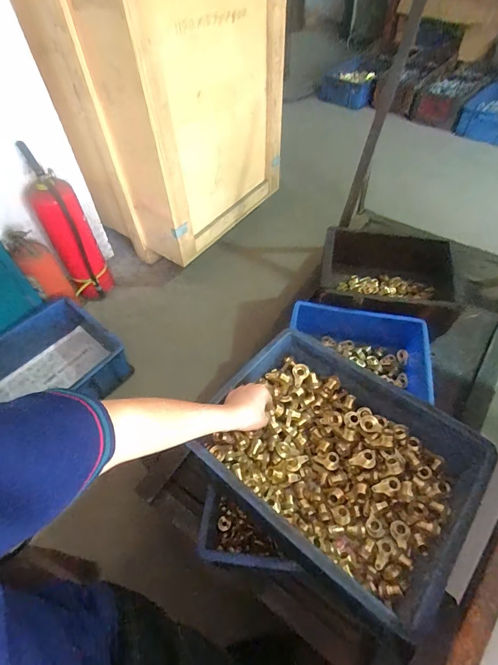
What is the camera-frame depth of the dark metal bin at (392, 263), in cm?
102.7
